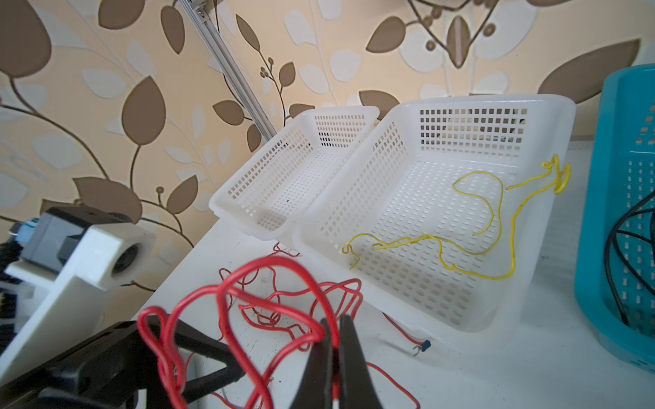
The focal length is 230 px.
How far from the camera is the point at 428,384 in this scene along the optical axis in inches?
9.93

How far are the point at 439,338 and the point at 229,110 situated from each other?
29.95 inches

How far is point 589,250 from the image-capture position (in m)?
0.176

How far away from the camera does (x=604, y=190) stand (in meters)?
0.198

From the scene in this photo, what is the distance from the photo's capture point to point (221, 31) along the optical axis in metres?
0.626

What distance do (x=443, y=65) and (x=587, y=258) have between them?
37.2cm

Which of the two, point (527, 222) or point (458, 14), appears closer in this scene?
point (527, 222)

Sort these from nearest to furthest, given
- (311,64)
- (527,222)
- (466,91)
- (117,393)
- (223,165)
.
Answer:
(117,393) < (527,222) < (466,91) < (311,64) < (223,165)

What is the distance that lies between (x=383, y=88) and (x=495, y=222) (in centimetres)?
34.2

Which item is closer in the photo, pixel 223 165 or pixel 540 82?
pixel 540 82

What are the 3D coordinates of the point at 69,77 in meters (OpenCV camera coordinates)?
(-0.503, -0.233, 0.466)

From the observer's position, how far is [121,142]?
537mm

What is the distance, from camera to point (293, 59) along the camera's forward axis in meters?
0.571

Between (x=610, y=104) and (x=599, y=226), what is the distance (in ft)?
0.583

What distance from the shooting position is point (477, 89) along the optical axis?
16.42 inches

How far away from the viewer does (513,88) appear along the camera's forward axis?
387mm

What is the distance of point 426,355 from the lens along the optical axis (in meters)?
0.269

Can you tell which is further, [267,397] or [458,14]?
[458,14]

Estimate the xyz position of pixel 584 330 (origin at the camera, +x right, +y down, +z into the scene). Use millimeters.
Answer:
(257, 118, 226)

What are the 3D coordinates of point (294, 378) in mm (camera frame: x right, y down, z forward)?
(-43, 213, 314)

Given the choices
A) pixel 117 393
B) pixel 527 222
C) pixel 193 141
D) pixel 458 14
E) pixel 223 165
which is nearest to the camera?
pixel 117 393

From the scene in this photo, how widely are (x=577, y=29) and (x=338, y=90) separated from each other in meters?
0.416

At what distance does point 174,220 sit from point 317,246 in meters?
0.493
